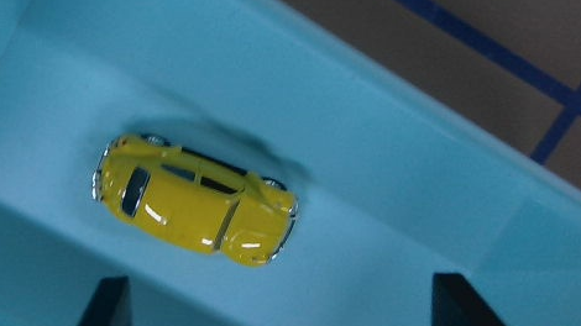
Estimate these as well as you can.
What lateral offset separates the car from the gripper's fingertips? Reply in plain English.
Best guess: 2.7 centimetres to the left.
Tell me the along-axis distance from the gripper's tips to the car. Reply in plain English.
Still 12.9 centimetres.
